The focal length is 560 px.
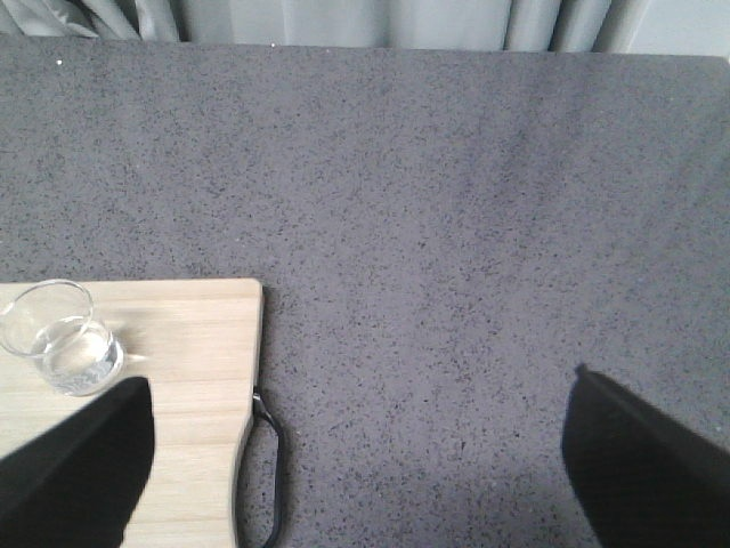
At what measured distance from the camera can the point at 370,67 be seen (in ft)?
1.907

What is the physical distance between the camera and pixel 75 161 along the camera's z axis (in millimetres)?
488

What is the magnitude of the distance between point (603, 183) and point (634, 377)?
7.25 inches

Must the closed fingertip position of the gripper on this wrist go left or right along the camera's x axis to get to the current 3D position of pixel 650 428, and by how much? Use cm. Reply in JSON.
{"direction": "right", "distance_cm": 4.5}

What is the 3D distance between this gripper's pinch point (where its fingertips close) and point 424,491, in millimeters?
240

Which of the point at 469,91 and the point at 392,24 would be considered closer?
the point at 469,91

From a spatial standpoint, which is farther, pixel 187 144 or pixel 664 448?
pixel 187 144

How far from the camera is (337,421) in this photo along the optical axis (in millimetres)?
355

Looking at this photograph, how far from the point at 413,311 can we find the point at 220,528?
0.613ft

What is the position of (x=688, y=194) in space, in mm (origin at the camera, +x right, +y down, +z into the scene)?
(274, -58, 483)

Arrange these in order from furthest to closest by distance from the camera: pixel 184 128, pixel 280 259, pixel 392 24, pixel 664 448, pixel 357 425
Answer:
pixel 392 24
pixel 184 128
pixel 280 259
pixel 357 425
pixel 664 448

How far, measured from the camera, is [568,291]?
420 mm

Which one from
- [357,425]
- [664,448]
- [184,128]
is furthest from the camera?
[184,128]

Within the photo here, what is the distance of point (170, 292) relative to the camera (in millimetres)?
388

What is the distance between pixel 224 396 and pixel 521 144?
345mm

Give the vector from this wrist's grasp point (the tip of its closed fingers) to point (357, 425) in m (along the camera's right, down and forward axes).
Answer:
(-0.008, 0.072, 0.237)

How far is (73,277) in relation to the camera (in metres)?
0.414

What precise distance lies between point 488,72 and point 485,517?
434mm

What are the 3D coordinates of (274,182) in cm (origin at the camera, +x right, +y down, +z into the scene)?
(-8.2, -6.9, 48.1)

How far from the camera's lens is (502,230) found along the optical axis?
0.454 metres

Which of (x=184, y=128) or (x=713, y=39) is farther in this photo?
(x=713, y=39)

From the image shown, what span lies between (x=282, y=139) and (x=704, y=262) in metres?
0.366

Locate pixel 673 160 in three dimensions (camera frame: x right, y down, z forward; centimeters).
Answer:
(27.5, -9.1, 50.8)

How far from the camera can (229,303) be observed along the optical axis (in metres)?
0.384

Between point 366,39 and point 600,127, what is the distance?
0.259 m

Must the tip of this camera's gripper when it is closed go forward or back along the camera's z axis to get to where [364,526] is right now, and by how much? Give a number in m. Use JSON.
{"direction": "forward", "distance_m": 0.202}

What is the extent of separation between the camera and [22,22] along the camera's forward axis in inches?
23.33
